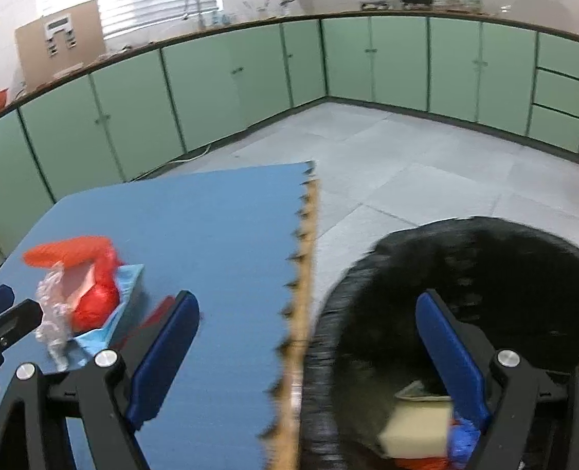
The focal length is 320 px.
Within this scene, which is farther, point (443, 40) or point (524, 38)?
point (443, 40)

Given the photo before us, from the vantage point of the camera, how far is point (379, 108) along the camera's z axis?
2211mm

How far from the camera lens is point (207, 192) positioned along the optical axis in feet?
1.553

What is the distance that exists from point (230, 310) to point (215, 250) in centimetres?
9.6

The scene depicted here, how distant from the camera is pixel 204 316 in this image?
28.5cm

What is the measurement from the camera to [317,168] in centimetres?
157.7

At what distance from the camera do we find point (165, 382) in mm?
81

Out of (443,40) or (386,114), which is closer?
(443,40)

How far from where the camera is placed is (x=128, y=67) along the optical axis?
1.376m

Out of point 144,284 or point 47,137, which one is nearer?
point 144,284

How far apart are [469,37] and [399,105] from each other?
30.02 inches

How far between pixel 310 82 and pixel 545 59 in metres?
1.762

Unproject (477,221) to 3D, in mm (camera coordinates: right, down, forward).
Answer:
(199, -12, 294)

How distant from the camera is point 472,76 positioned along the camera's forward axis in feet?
5.015

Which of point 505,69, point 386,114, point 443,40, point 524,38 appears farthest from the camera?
point 386,114

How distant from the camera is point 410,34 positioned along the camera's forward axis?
1665 millimetres

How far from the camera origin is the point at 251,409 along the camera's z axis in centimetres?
20.5

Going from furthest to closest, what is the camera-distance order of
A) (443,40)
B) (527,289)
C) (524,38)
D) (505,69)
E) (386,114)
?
(386,114) → (443,40) → (505,69) → (524,38) → (527,289)

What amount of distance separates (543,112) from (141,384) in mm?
2079

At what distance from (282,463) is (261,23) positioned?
2.274m

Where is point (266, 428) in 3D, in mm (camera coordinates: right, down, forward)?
(-18, 137, 192)

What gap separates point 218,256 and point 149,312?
0.334ft

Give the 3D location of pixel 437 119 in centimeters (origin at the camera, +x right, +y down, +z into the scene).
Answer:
(101.5, -78.4, 189.3)
